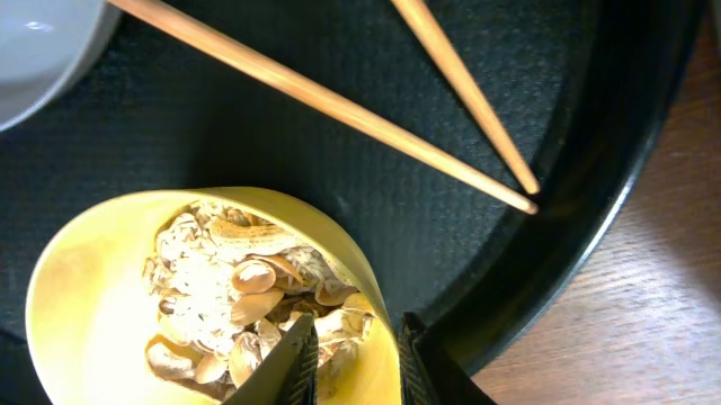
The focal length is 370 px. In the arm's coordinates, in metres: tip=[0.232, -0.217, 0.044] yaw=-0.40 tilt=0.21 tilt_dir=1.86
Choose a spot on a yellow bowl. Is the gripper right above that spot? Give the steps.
Yellow bowl: pixel (91, 309)
Where the gripper would land: (377, 250)
Error right in the image ~ -0.101 m
Error up in the image ~ -0.017 m
Image right, in the arm's axes = (cos(yaw), sin(yaw)) = (cos(-0.40), sin(-0.40)) = (0.921, -0.389)
Image up, in the arm's axes = (-sin(yaw), cos(yaw)) = (0.389, 0.921)
Move = error right * image right + error up * image up = -0.101 * (0.921, -0.389) + (-0.017) * (0.389, 0.921) = (-0.100, 0.024) m
Goal = tip + move = (0.232, -0.217) + (-0.100, 0.024) = (0.132, -0.193) m
Distance to move = sqrt((-0.100)**2 + 0.024**2) = 0.103 m
Lined up (within 0.02 m)? 0.103 >= 0.02, so no
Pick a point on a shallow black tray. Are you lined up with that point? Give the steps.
Shallow black tray: pixel (166, 123)
Where the gripper would land: (377, 250)
Error right in the image ~ -0.081 m
Error up in the image ~ 0.048 m
Image right, in the arm's axes = (cos(yaw), sin(yaw)) = (cos(-0.40), sin(-0.40)) = (0.921, -0.389)
Image up, in the arm's axes = (-sin(yaw), cos(yaw)) = (0.389, 0.921)
Move = error right * image right + error up * image up = -0.081 * (0.921, -0.389) + 0.048 * (0.389, 0.921) = (-0.056, 0.076) m
Goal = tip + move = (0.232, -0.217) + (-0.056, 0.076) = (0.176, -0.141) m
Distance to move = sqrt((-0.056)**2 + 0.076**2) = 0.094 m
Lined up (within 0.02 m)? 0.094 >= 0.02, so no
